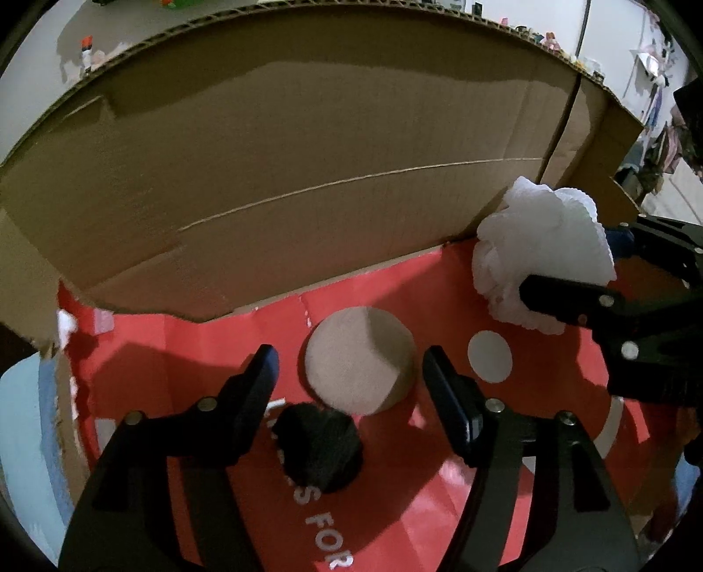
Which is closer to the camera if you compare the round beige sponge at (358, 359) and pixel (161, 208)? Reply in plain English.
Pixel (161, 208), it seems.

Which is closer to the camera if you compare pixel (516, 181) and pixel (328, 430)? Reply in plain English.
Pixel (328, 430), it seems.

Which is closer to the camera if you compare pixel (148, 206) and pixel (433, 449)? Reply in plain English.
Pixel (148, 206), it seems.

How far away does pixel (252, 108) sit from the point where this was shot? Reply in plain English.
6.4 cm, roughly.

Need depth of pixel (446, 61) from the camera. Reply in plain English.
Looks like 6.7 cm.

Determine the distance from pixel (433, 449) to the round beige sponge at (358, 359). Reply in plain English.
My estimate is 5.9 cm.

